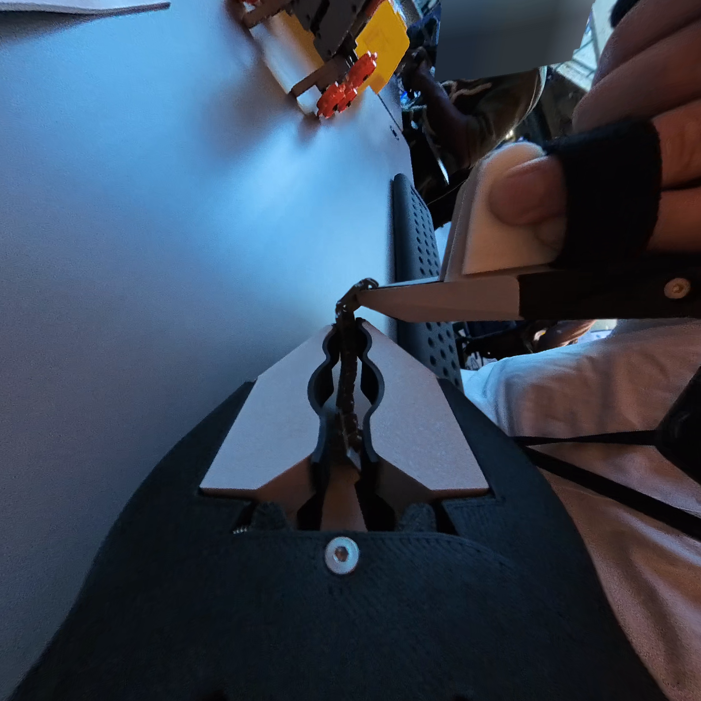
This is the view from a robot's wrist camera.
Question: Work out how far the spot at (400, 328) is from the camera's viewpoint. Measure in centimetres.
Answer: 28.3 cm

Question: Who's closer to the camera, the spot at (450, 367) or the spot at (92, 196)?
Answer: The spot at (92, 196)

Question: What distance is the spot at (700, 603) from the camera at (centimetres)?
Answer: 20.1 cm

Question: What's the depth to the spot at (439, 355) (centimetres)?
Answer: 28.9 cm

Question: What is the Euclidean distance between the spot at (400, 328) and the spot at (277, 19) (centimetres)?
Answer: 40.1 cm

Question: how far is it the spot at (450, 367) to the spot at (700, 603)
Measure in centimetres.
Answer: 23.0 cm

Question: From this vantage point, how far off is the spot at (336, 102) (centimetres)?
Answer: 31.2 cm

Question: Can you measure the spot at (439, 355) to the spot at (336, 102) (centimetres)?
Answer: 28.8 cm

